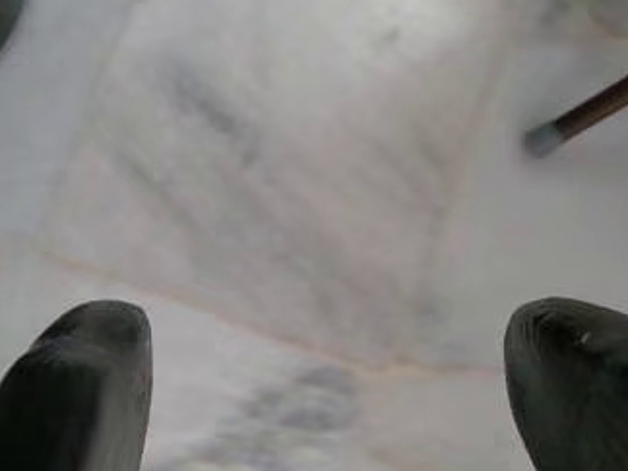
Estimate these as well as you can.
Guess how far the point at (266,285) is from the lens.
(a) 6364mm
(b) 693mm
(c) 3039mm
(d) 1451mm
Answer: b
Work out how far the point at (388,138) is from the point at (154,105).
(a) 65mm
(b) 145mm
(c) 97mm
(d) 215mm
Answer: d
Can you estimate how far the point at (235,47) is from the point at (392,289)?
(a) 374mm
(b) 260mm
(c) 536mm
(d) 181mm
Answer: b
